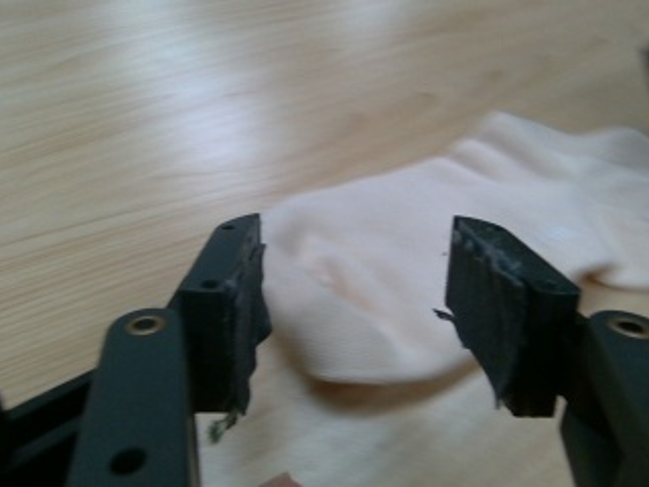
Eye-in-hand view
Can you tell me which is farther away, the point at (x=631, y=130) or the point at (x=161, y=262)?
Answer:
The point at (x=631, y=130) is farther.
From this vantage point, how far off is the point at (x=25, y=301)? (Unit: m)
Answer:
0.140 metres, roughly.
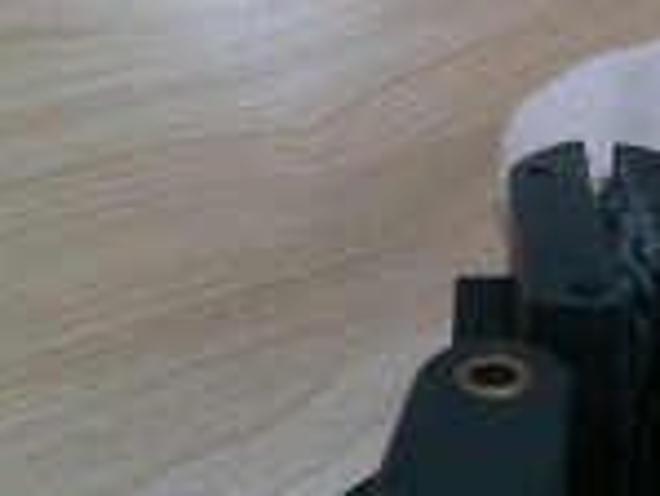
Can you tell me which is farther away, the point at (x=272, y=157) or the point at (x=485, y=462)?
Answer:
The point at (x=272, y=157) is farther.
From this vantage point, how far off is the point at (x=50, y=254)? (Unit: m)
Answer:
0.169 metres, roughly.
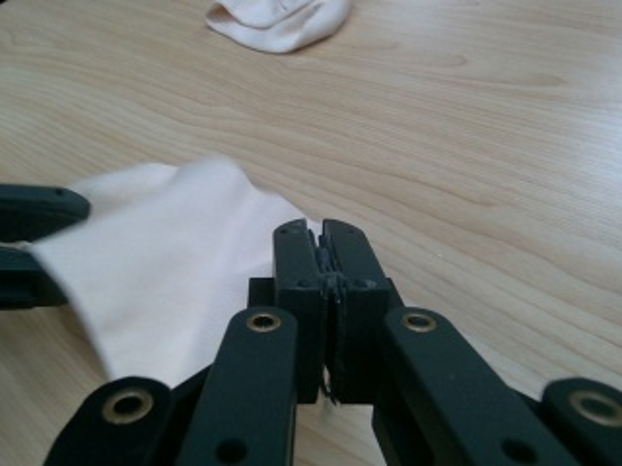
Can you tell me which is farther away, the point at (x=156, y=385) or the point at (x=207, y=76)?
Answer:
The point at (x=207, y=76) is farther.
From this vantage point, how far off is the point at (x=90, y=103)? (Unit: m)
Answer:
0.263 metres, roughly.
